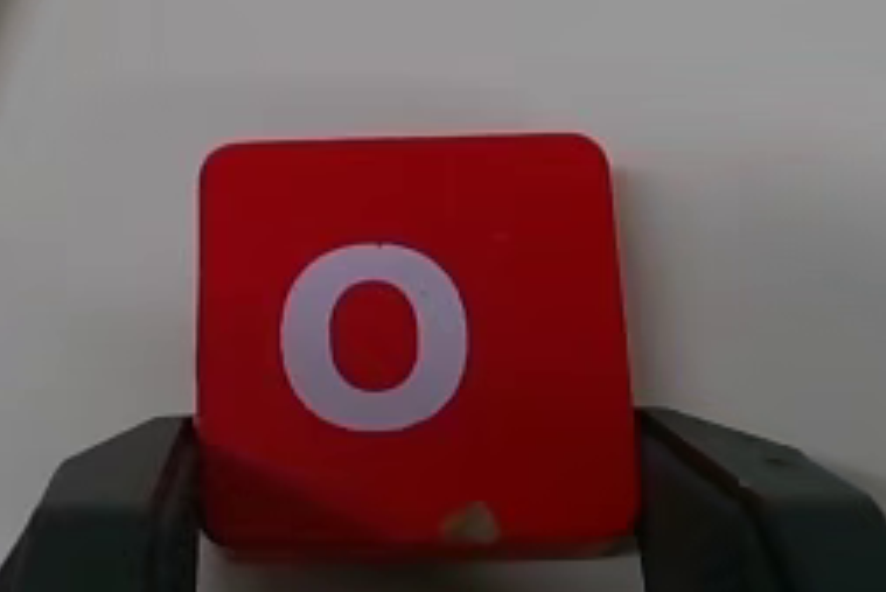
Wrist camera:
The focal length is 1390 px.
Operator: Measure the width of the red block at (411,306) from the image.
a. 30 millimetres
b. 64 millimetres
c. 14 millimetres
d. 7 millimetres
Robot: a
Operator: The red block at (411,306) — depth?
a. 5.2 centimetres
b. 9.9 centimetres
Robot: b
